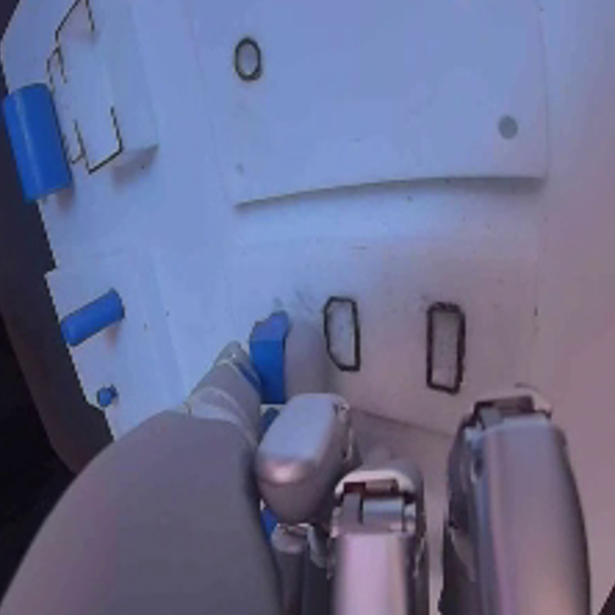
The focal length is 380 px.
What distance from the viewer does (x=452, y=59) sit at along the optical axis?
0.093 metres

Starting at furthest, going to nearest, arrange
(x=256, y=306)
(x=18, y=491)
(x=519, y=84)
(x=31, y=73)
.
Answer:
1. (x=18, y=491)
2. (x=31, y=73)
3. (x=256, y=306)
4. (x=519, y=84)

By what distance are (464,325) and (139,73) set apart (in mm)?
158

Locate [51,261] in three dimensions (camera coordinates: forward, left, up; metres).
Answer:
(0.282, 0.221, 0.044)

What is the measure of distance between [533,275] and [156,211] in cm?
16.4

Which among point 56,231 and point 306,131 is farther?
point 56,231

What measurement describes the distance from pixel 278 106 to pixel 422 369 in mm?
84

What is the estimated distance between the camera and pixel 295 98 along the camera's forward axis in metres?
0.120

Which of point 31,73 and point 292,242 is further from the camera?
point 31,73

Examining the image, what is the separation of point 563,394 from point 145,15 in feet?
0.654

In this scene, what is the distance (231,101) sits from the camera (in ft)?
0.433

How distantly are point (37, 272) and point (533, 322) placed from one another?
389 mm

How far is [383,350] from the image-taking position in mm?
128

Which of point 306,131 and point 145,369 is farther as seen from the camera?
point 145,369

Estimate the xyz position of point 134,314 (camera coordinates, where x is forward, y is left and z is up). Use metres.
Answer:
(0.200, 0.098, 0.000)

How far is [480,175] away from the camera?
9.8 centimetres

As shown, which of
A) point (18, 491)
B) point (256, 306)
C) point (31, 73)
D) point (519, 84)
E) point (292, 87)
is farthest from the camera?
point (18, 491)

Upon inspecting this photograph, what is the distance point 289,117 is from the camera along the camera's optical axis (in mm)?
123

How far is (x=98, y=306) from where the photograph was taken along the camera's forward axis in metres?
0.194

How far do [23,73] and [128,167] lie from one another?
0.474 ft

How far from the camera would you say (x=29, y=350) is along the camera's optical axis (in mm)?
405

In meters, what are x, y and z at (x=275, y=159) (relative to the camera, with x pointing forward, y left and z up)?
(0.130, 0.010, 0.042)

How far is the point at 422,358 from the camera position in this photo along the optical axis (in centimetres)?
12.2
